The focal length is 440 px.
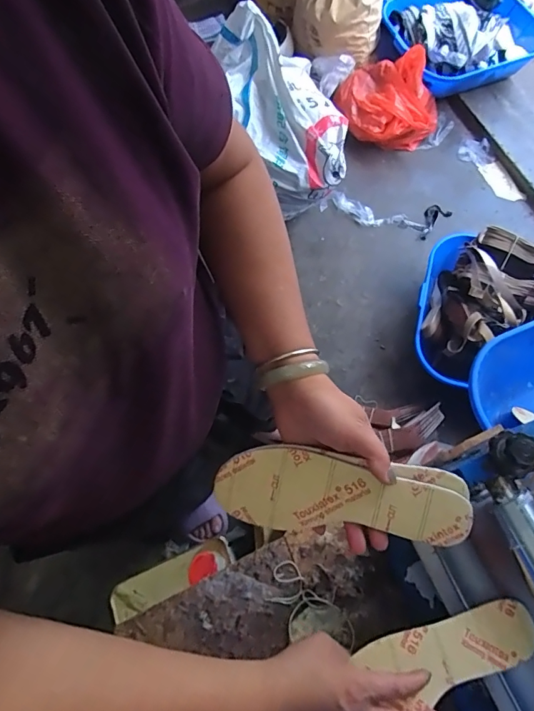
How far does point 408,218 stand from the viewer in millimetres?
1562

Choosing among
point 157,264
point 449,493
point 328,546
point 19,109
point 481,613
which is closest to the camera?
point 19,109

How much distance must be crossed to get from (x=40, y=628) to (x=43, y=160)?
1.178ft

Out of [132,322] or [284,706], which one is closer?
[132,322]

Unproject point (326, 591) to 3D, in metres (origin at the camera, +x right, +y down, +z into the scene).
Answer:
(0.082, 0.305, 0.604)

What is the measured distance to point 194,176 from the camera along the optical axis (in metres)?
0.252

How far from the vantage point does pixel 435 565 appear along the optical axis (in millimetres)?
514

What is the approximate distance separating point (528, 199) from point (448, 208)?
0.325 meters

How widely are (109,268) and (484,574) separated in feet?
1.640

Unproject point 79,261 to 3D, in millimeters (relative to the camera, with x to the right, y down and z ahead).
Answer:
(-85, -44, 212)

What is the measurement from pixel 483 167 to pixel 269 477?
1718 mm

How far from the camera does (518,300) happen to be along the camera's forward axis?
1178mm

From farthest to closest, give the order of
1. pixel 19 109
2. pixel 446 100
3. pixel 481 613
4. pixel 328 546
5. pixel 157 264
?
pixel 446 100 > pixel 328 546 > pixel 481 613 > pixel 157 264 > pixel 19 109

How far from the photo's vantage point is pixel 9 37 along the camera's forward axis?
16.8 cm

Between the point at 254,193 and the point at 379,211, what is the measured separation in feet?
4.362

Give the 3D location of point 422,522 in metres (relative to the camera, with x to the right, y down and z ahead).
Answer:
(0.140, 0.147, 0.394)

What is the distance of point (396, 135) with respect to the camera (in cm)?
158.2

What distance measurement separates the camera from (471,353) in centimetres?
120.9

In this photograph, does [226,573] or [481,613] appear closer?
[481,613]

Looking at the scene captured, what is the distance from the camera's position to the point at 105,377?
0.249m

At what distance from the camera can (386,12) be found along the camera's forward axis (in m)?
1.666

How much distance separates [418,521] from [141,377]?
0.910 ft

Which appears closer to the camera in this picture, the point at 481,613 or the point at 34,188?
the point at 34,188
